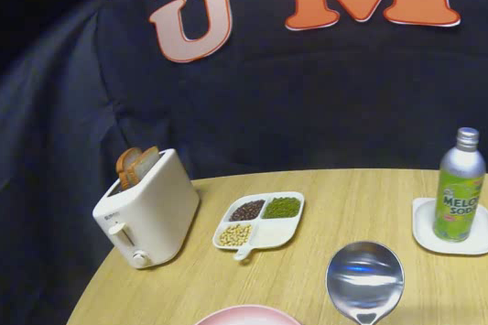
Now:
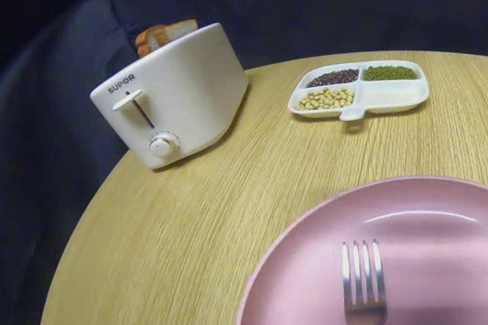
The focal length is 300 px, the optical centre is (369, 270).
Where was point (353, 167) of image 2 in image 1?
[238, 289]
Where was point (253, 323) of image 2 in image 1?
out of view
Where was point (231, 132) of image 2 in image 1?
[182, 250]
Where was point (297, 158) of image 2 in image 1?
[212, 280]
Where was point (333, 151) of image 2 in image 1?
[231, 277]
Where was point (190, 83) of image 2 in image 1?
[153, 223]
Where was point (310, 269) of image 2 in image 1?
out of view
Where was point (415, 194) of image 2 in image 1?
[251, 313]
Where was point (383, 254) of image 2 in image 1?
out of view
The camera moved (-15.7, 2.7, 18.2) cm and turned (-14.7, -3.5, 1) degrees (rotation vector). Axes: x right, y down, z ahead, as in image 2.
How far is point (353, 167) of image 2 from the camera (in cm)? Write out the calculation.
Same point in image 1: (238, 289)
Lens distortion: too large to triangulate
Estimated depth ≈ 23.7 cm
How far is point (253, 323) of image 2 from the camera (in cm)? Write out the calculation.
Same point in image 1: out of view, so can't triangulate
Estimated depth ≈ 15.6 cm
